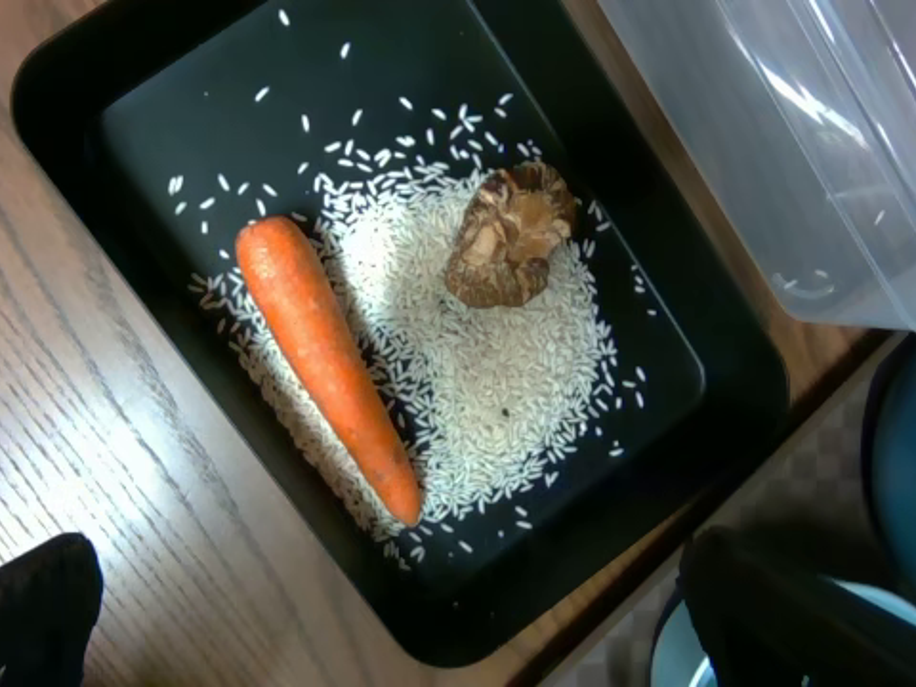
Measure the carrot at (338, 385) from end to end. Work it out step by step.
Real span ≈ 13.2 cm
Edges: (258, 224), (407, 523)
Apparent span = √((407 - 258)² + (523 - 224)²) = 334 px
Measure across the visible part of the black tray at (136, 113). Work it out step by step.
Real span ≈ 19.3 cm
Edges: (211, 388), (617, 99)
Apparent span = √((617 - 211)² + (388 - 99)²) = 498 px
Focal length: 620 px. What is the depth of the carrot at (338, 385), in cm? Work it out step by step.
Depth = focal length × real span / apparent span = 620 × 13.2 / 334 = 24.5 cm
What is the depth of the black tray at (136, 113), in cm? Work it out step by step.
Depth = focal length × real span / apparent span = 620 × 19.3 / 498 = 24.0 cm
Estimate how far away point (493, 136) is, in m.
0.262
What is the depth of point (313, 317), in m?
0.230
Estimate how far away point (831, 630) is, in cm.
6.6
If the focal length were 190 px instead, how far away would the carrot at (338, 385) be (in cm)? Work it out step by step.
Depth = focal length × real span / apparent span = 190 × 13.2 / 334 = 7.5 cm
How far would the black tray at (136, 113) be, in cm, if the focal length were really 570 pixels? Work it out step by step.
Depth = focal length × real span / apparent span = 570 × 19.3 / 498 = 22.1 cm
